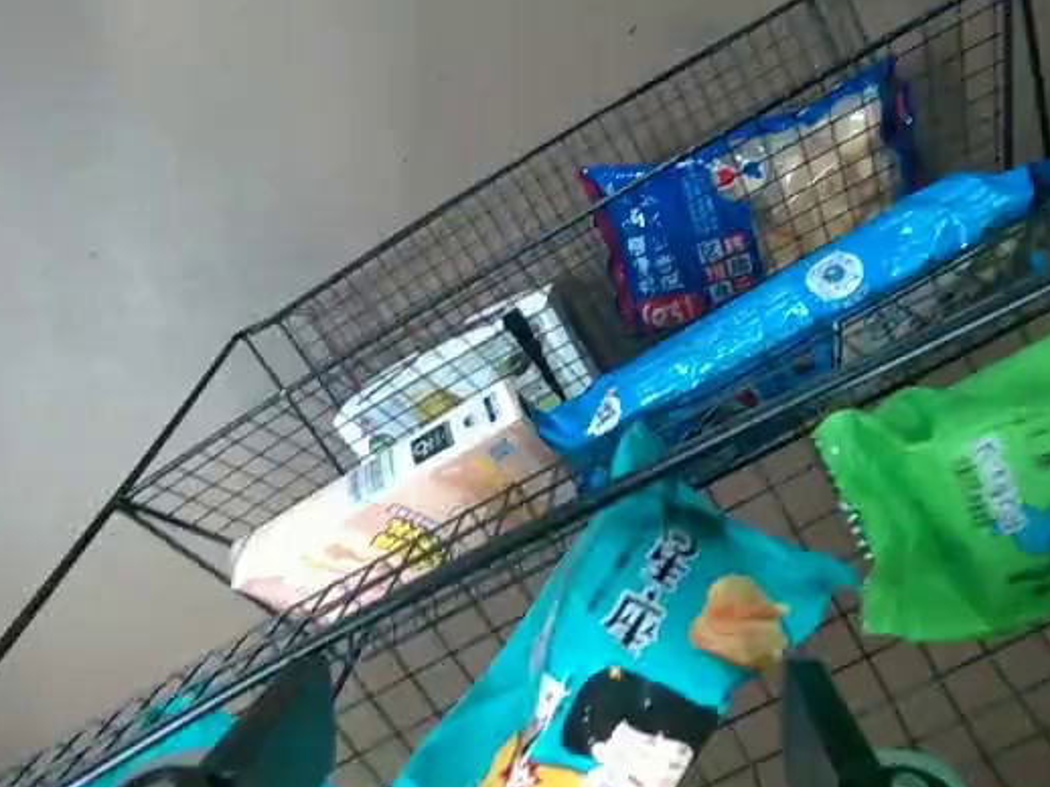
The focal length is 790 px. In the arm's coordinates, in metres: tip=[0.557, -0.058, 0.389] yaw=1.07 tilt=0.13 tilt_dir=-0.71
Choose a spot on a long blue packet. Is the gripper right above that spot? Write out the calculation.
Long blue packet: pixel (556, 763)
Going straight down, the gripper lands at: (563, 667)
Error right in the picture ≈ -0.002 m
Error up in the picture ≈ -0.016 m
Picture right, in the arm's axes = (cos(yaw), sin(yaw)) = (cos(1.07), sin(1.07)) = (0.480, 0.877)
Picture up, in the arm's axes = (-sin(yaw), cos(yaw)) = (-0.877, 0.480)
Move = error right × picture right + error up × picture up = -0.002 × (0.480, 0.877) + (-0.016) × (-0.877, 0.480) = (0.013, -0.009) m
Goal = tip + move = (0.557, -0.058) + (0.013, -0.009) = (0.570, -0.067) m
Distance to move = √(0.013² + (-0.009)²) = 0.016 m
Lined up (within 0.02 m)? 0.016 < 0.02, so yes
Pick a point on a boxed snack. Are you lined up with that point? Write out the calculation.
Boxed snack: pixel (382, 516)
Going straight down, the gripper lands at: (563, 667)
Error right in the picture ≈ -0.096 m
Error up in the picture ≈ -0.045 m (measured parallel to the ground, though from here the point appears above the landing spot)
Picture right, in the arm's axes = (cos(yaw), sin(yaw)) = (cos(1.07), sin(1.07)) = (0.480, 0.877)
Picture up, in the arm's axes = (-sin(yaw), cos(yaw)) = (-0.877, 0.480)
Move = error right × picture right + error up × picture up = -0.096 × (0.480, 0.877) + (-0.045) × (-0.877, 0.480) = (-0.007, -0.106) m
Goal = tip + move = (0.557, -0.058) + (-0.007, -0.106) = (0.550, -0.164) m
Distance to move = √((-0.007)² + (-0.106)²) = 0.106 m
Lined up (within 0.02 m)? 0.106 ≥ 0.02, so no
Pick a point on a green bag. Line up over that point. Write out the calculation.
Green bag: pixel (1016, 491)
Going straight down, the gripper lands at: (563, 667)
Error right in the picture ≈ 0.081 m
Error up in the picture ≈ 0.040 m
Picture right, in the arm's axes = (cos(yaw), sin(yaw)) = (cos(1.07), sin(1.07)) = (0.480, 0.877)
Picture up, in the arm's axes = (-sin(yaw), cos(yaw)) = (-0.877, 0.480)
Move = error right × picture right + error up × picture up = 0.081 × (0.480, 0.877) + 0.040 × (-0.877, 0.480) = (0.004, 0.090) m
Goal = tip + move = (0.557, -0.058) + (0.004, 0.090) = (0.561, 0.032) m
Distance to move = √(0.004² + 0.090²) = 0.090 m
Lined up before the move (within 0.02 m)? 0.090 ≥ 0.02, so no
